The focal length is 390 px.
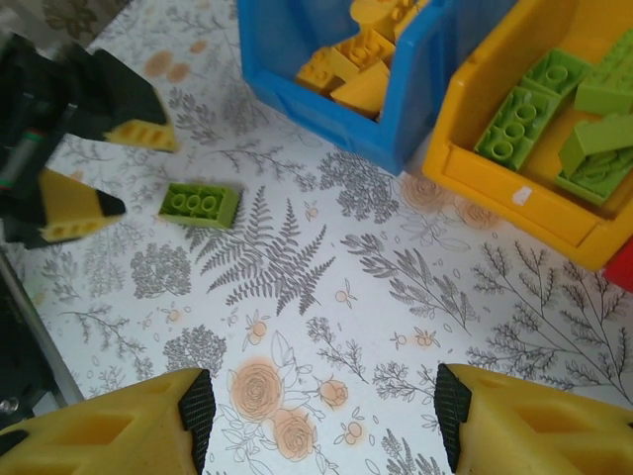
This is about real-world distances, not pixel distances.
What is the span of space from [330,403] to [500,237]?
160mm

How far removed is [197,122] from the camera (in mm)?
395

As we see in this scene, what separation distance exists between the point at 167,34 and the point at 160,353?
1.252ft

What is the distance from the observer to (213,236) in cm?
33.7

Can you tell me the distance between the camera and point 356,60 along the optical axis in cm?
30.9

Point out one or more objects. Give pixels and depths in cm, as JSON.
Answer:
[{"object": "blue bin", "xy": [410, 99], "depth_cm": 22.9}, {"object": "orange-yellow bin", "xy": [475, 173], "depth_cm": 24.0}]

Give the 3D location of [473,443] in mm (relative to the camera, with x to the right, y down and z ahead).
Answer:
(30, 40, 74)

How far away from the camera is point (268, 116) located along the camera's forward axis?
0.37 metres

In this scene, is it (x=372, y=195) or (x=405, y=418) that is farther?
(x=372, y=195)

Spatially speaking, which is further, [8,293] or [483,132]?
[8,293]

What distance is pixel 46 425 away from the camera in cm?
6.5

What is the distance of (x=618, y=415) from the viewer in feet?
0.21

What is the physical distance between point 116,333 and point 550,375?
330mm

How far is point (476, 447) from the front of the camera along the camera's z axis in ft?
0.24

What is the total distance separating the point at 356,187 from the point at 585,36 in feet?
0.67

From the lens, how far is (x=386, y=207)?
0.965 feet

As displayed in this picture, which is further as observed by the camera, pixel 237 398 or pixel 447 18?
pixel 237 398

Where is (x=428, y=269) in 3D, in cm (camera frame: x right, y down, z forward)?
(7.6, 2.2, 26.7)
